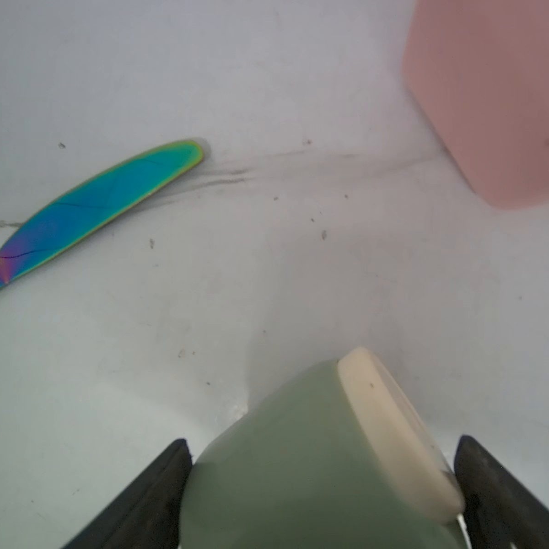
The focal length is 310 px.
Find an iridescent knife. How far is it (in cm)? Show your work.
Location: (107, 195)
Edges: (10, 237), (31, 270)
Span in the image = √((31 − 10)² + (270 − 237)²) = 39 px
Actual span ≈ 1.6 cm
Depth = focal length × actual span / span in the image = 310 × 1.6 / 39 = 12.7 cm
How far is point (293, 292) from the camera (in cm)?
12.1
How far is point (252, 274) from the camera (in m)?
0.122
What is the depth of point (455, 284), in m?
0.116
